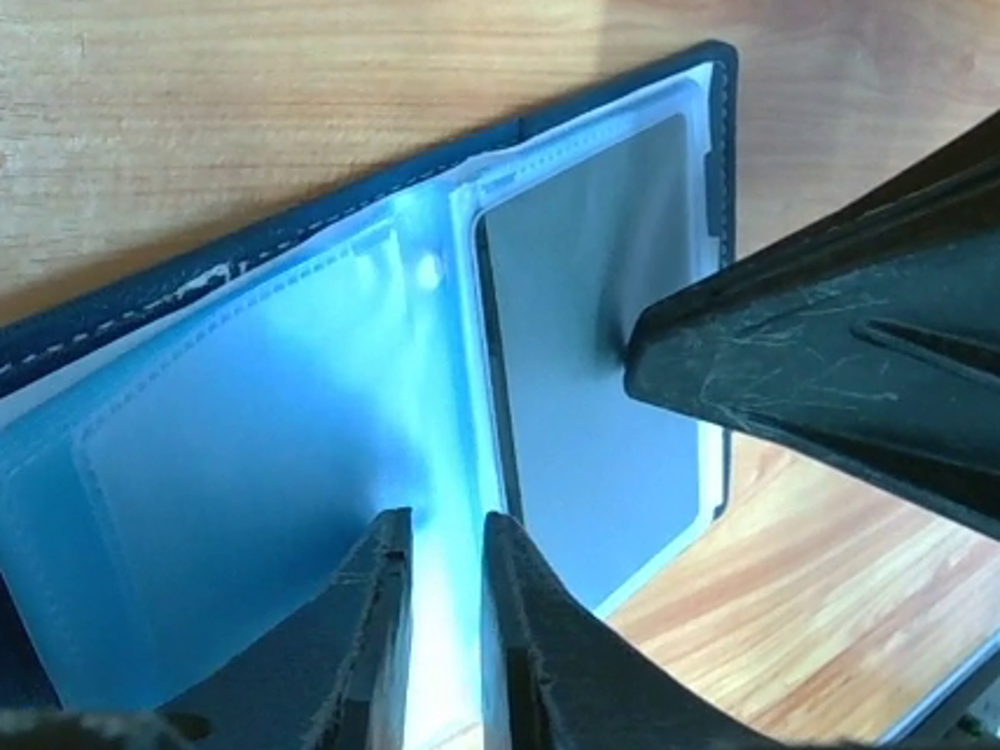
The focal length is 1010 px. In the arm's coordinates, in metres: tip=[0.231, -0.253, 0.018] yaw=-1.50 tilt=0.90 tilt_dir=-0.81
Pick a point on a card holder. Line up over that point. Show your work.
Card holder: pixel (176, 449)
Going straight down, the gripper lands at: (384, 502)
Gap right in the image ≈ -0.039 m
Gap up in the image ≈ 0.022 m
Image right, in the arm's axes = (cos(yaw), sin(yaw)) = (cos(-1.50), sin(-1.50)) = (0.071, -0.997)
Image up, in the arm's axes = (-sin(yaw), cos(yaw)) = (0.997, 0.071)
Move = gap right · image right + gap up · image up = -0.039 · (0.071, -0.997) + 0.022 · (0.997, 0.071) = (0.019, 0.040) m
New position = tip + move = (0.231, -0.253) + (0.019, 0.040) = (0.250, -0.213) m
Length of the move = √(0.019² + 0.040²) = 0.044 m
Already lined up (within 0.02 m)? 0.044 ≥ 0.02, so no
